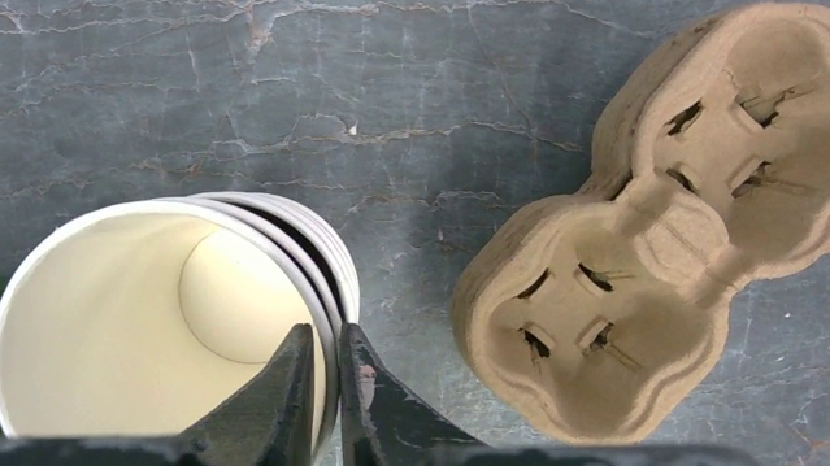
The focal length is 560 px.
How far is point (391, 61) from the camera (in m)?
0.317
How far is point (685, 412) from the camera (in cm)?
34.5
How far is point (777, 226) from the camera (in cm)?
25.5
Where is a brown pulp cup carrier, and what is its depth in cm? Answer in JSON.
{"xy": [726, 192], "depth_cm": 28.2}
